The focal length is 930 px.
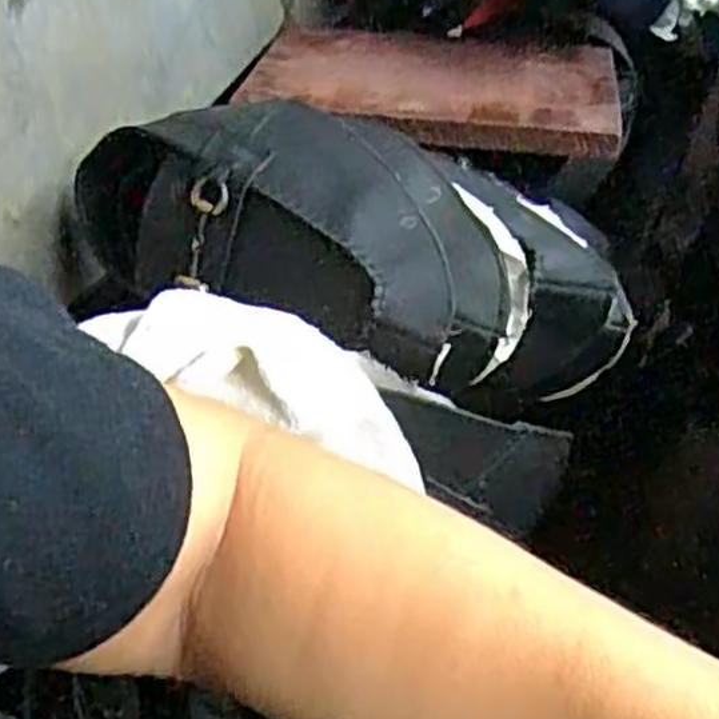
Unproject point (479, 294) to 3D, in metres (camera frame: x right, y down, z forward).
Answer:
(0.063, -0.034, 0.483)

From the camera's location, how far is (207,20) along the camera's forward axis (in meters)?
0.719

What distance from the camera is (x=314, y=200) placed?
502 millimetres

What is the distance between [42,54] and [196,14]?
0.168 metres

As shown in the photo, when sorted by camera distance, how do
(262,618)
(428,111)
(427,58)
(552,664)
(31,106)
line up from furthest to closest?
(427,58) → (428,111) → (31,106) → (262,618) → (552,664)

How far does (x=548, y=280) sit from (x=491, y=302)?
36 mm

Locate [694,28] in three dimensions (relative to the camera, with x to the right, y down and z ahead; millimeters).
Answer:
(302, -298, 820)

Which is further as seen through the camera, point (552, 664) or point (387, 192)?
point (387, 192)

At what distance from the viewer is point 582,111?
65.1 centimetres

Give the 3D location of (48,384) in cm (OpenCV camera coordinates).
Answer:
(-7.5, 0.6, 22.7)

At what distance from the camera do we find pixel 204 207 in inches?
20.51

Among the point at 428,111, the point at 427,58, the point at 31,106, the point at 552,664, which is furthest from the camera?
the point at 427,58

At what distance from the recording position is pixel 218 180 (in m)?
0.514

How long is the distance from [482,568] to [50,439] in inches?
4.70

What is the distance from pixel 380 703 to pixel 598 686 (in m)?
0.063

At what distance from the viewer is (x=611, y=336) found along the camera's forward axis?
52.1cm

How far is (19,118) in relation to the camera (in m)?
0.576

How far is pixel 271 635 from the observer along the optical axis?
26.6 centimetres

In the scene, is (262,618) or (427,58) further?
(427,58)

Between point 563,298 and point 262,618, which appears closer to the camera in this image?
point 262,618

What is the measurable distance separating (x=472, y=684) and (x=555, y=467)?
28.9 cm

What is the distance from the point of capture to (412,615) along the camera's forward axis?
0.820 ft

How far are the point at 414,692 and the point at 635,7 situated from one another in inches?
27.85
